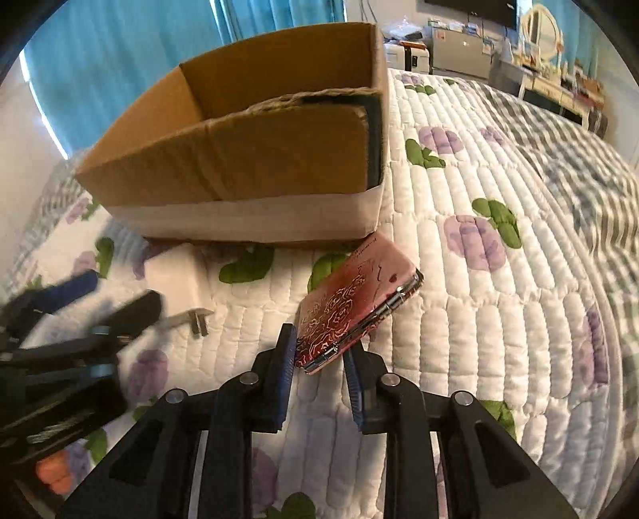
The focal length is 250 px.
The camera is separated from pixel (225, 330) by 15.3 cm.
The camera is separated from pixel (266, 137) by 8.2 cm.
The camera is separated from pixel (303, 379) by 13.3 cm.
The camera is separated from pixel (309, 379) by 13.1 cm.
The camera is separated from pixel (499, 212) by 14.0 cm.
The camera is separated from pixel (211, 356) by 14.7 cm.
